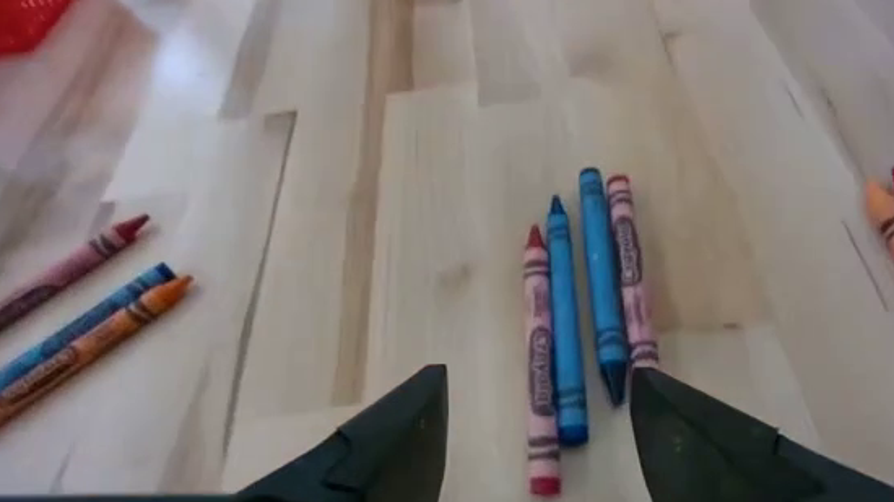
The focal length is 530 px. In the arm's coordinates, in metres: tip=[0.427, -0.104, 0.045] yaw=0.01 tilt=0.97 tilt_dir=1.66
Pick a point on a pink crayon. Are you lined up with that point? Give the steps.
Pink crayon: pixel (545, 452)
Spot straight below the gripper: (549, 455)
Error right in the picture ≈ -0.001 m
Error up in the picture ≈ 0.001 m
Picture right, in the arm's axes = (cos(yaw), sin(yaw)) = (cos(0.01), sin(0.01)) = (1.000, 0.010)
Picture up, in the arm's axes = (-sin(yaw), cos(yaw)) = (-0.010, 1.000)
Move = error right × picture right + error up × picture up = -0.001 × (1.000, 0.010) + 0.001 × (-0.010, 1.000) = (-0.001, 0.001) m
Goal = tip + move = (0.427, -0.104) + (-0.001, 0.001) = (0.426, -0.103) m
Distance to move = √((-0.001)² + 0.001²) = 0.001 m
Lined up (within 0.02 m)? 0.001 < 0.02, so yes
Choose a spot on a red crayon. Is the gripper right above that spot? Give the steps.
Red crayon: pixel (101, 249)
Spot straight below the gripper: (549, 455)
Error right in the picture ≈ -0.177 m
Error up in the picture ≈ 0.091 m
Picture right, in the arm's axes = (cos(yaw), sin(yaw)) = (cos(0.01), sin(0.01)) = (1.000, 0.010)
Picture up, in the arm's axes = (-sin(yaw), cos(yaw)) = (-0.010, 1.000)
Move = error right × picture right + error up × picture up = -0.177 × (1.000, 0.010) + 0.091 × (-0.010, 1.000) = (-0.178, 0.089) m
Goal = tip + move = (0.427, -0.104) + (-0.178, 0.089) = (0.249, -0.015) m
Distance to move = √((-0.178)² + 0.089²) = 0.199 m
Lined up (within 0.02 m)? 0.199 ≥ 0.02, so no
